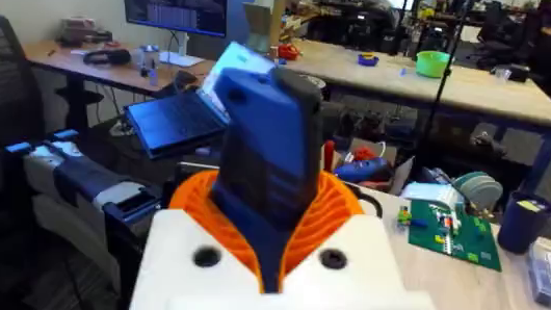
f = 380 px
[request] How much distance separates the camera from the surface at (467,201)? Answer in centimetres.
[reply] 97.5 centimetres
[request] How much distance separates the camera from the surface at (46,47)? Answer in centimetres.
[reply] 199.6 centimetres
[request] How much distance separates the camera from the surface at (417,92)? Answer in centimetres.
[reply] 207.3 centimetres
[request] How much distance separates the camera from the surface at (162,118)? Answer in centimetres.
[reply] 111.2 centimetres
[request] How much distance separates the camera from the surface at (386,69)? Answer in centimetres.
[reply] 245.0 centimetres
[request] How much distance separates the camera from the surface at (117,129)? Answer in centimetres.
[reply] 286.4 centimetres
